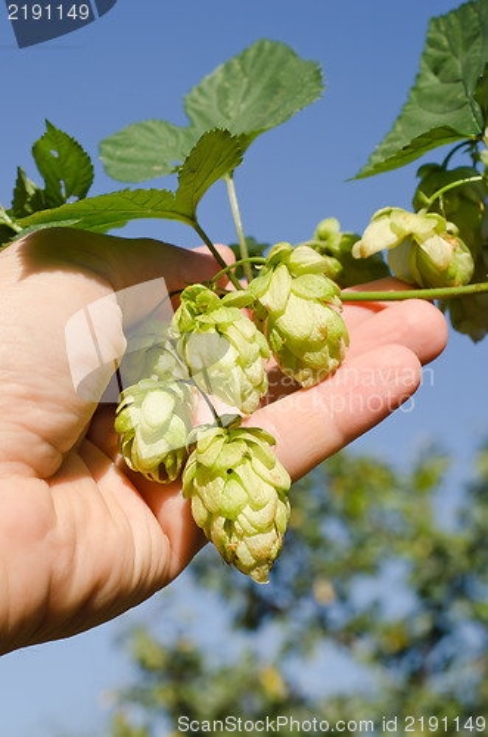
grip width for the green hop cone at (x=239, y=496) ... 0.023 m.
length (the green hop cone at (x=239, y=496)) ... 0.036 m.
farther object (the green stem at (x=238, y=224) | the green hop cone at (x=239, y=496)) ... The green stem.
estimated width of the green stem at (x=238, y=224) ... 0.002 m.
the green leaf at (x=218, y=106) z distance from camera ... 0.363 m.
